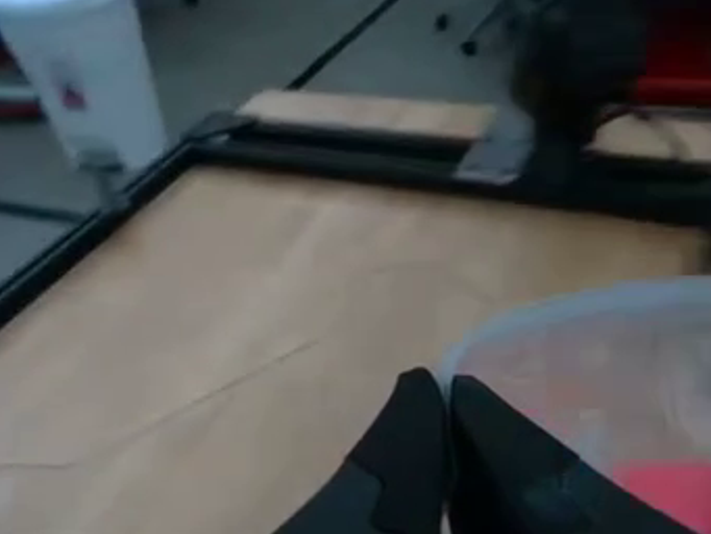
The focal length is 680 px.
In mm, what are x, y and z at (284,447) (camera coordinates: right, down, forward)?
(-42, 107, 398)

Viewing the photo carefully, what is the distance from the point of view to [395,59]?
3045 mm

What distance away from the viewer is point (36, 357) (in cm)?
49.2

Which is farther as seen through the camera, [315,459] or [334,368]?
[334,368]

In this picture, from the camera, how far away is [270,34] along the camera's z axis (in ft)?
11.196

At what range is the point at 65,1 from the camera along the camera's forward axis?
2058mm

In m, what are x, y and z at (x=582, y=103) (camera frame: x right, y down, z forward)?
(0.167, -0.120, 0.492)

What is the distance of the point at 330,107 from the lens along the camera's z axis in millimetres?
769

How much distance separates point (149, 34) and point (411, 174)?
3392 millimetres

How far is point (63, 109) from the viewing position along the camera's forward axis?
2322 millimetres

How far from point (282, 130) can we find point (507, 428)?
0.651 meters

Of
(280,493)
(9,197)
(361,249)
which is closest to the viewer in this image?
(280,493)

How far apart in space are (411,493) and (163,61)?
11.356 ft

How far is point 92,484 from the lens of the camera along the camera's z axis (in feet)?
1.288

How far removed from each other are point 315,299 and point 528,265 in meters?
0.163

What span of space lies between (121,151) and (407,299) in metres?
2.116

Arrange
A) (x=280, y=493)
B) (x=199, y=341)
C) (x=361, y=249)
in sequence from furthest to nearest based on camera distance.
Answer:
1. (x=361, y=249)
2. (x=199, y=341)
3. (x=280, y=493)

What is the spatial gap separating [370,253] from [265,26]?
3.233 meters

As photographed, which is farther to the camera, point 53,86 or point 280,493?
point 53,86

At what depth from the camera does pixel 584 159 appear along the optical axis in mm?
543

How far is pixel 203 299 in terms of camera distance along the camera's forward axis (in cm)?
52.3

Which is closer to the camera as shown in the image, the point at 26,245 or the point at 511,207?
the point at 511,207

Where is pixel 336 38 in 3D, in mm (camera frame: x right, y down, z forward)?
(-86, -1088, 3267)
